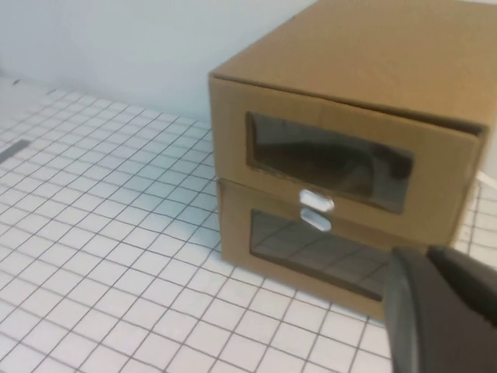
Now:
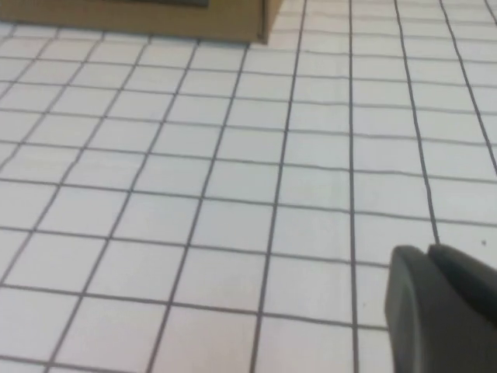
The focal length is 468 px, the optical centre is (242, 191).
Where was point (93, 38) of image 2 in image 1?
[288, 294]
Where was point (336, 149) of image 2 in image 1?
out of view
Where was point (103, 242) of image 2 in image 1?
out of view
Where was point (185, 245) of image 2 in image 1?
out of view
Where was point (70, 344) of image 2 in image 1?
out of view
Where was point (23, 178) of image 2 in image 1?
out of view
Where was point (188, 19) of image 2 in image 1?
[363, 303]
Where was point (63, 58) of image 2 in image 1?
[266, 313]
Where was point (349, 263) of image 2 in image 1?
out of view
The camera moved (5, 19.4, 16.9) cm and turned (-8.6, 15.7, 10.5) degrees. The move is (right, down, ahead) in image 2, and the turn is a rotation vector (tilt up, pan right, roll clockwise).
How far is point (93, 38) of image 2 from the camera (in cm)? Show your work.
Same point in image 1: (288, 294)
Lens distortion: small
With the camera's turn undone = (288, 294) rotated by (8.6, -15.7, -10.5) degrees = (171, 224)
Disparity in y = 224 - 38 = 186 px
Pixels from centre = 224 - 191 = 33 px
Depth = (focal length * move down - pixels from centre * move ahead) / disparity = (468 * 19.4 - 33 * 16.9) / 186 = (9079.2 - 557.7) / 186 = 8521.5 / 186 = 45.8 cm
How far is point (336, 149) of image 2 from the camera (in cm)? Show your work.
Same point in image 1: out of view, so can't triangulate
Depth by eye: about 33.5 cm
